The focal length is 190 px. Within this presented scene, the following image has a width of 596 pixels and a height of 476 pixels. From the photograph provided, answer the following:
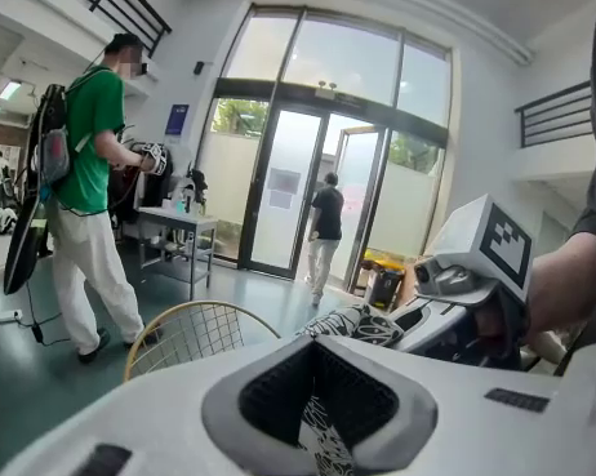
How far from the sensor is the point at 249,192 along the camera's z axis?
252.4 centimetres

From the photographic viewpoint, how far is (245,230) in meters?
2.609

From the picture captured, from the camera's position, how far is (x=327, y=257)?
209.9 cm

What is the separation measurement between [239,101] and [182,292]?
257.0 cm

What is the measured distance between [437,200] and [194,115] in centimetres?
346.7

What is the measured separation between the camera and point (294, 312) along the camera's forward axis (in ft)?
6.212

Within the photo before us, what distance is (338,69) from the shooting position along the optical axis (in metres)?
2.242

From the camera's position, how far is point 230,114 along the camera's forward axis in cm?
245.7

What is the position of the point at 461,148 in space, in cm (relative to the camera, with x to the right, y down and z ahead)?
(214.8, -120.6, 198.2)

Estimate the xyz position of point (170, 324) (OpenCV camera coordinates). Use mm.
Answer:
(-984, 658, 1302)

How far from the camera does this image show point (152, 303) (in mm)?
1461

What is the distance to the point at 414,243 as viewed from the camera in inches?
97.41

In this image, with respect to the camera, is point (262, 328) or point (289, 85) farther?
point (289, 85)

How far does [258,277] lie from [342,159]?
1900 millimetres

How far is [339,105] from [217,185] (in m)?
1.988

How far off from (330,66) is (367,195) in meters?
1.961

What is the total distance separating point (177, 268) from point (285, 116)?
7.488 ft

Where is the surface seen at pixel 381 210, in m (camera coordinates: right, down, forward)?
(1.105, -0.366, 2.460)

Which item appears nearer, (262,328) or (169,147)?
(262,328)

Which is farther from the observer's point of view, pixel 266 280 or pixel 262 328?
pixel 266 280

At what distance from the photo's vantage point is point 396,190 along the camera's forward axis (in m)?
2.410
